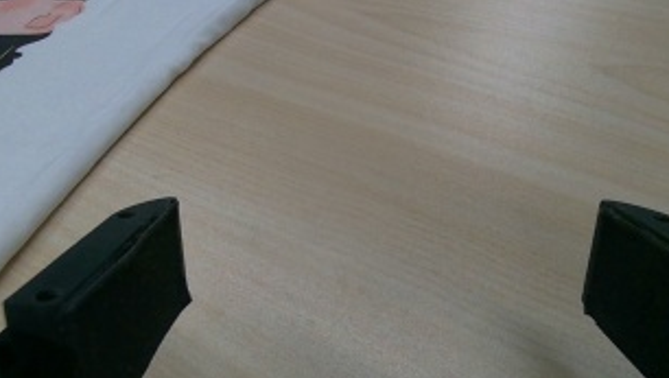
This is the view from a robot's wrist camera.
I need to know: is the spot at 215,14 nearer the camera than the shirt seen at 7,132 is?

nope

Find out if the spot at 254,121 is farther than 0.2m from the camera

nope

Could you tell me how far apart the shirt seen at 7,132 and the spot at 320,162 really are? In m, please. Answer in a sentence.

From the shirt seen at 7,132 to the spot at 320,162 it is 0.114m.

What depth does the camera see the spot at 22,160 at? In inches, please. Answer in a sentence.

From the viewpoint of this photo, the spot at 22,160 is 6.3in away.

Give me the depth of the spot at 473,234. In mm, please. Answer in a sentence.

The spot at 473,234 appears at a camera distance of 132mm.

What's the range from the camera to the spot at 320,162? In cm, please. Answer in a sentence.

The spot at 320,162 lies at roughly 15.3cm from the camera.

